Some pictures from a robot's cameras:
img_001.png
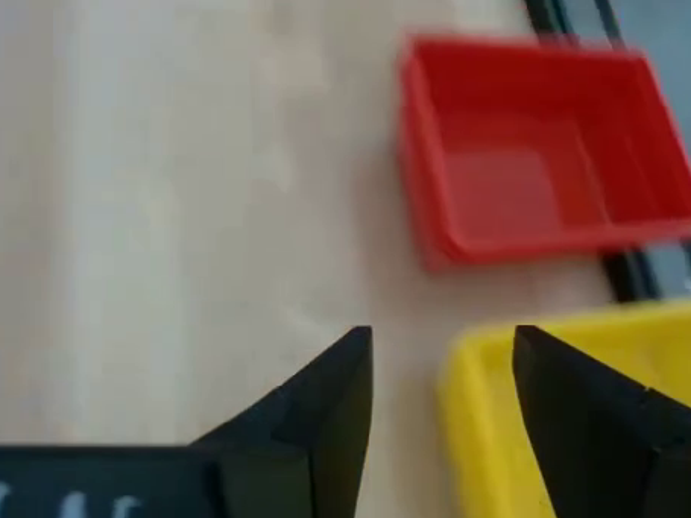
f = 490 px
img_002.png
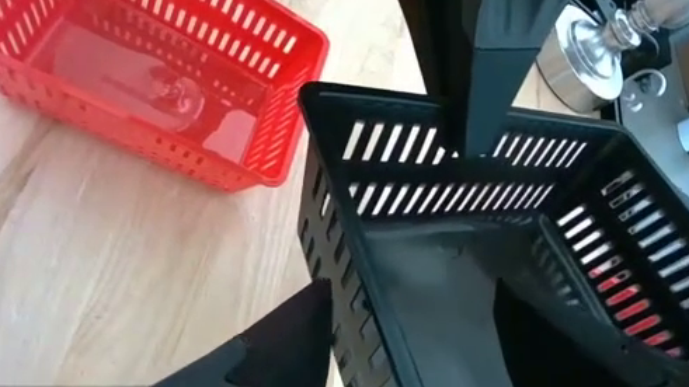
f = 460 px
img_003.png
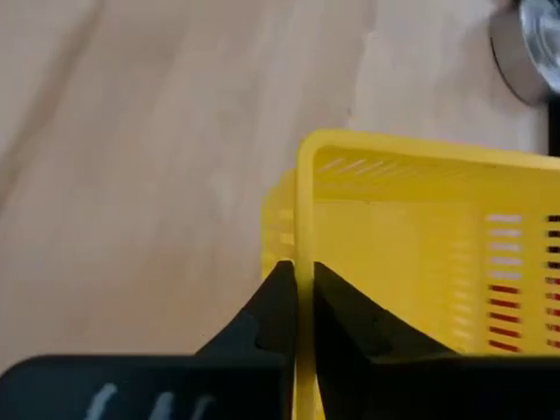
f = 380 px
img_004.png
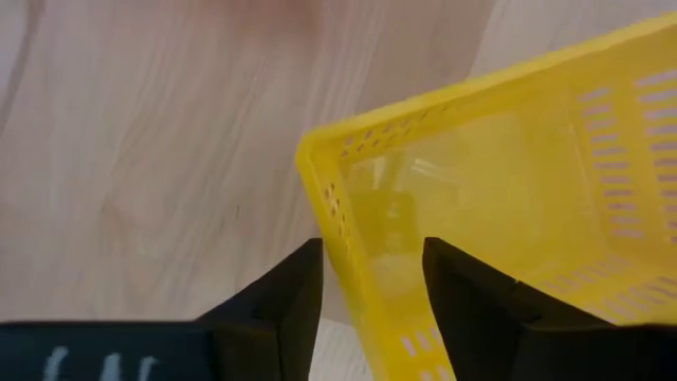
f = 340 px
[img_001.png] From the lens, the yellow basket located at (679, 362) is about 24.8 centimeters away.
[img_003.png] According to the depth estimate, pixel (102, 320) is 19.2 centimeters from the camera.
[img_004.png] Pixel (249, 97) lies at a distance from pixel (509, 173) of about 13.4 centimeters.
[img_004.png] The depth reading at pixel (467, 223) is 17.4 centimeters.
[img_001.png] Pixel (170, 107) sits 26.9 centimeters from the camera.
